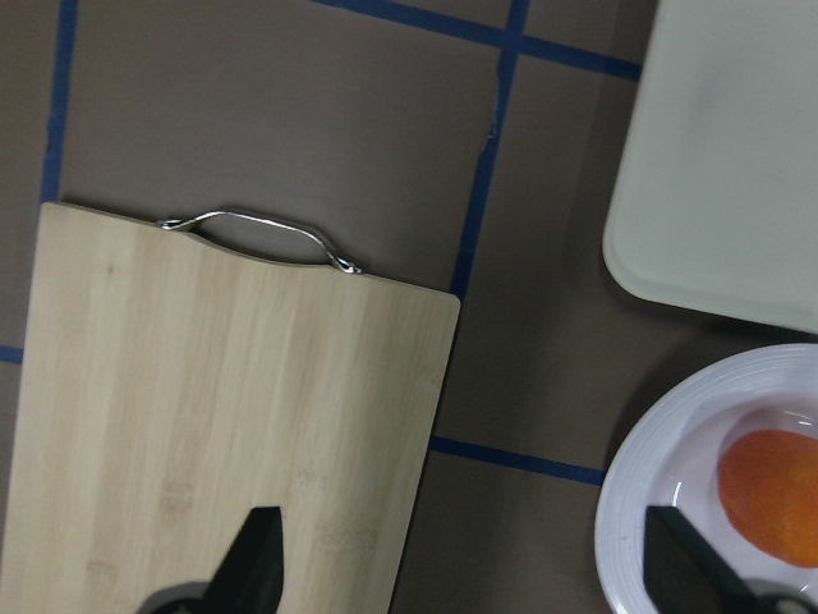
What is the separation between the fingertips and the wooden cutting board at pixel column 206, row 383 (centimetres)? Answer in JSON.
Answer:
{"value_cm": 23.3}
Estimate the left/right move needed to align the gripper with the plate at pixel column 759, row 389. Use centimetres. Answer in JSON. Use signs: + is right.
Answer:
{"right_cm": 18.3}
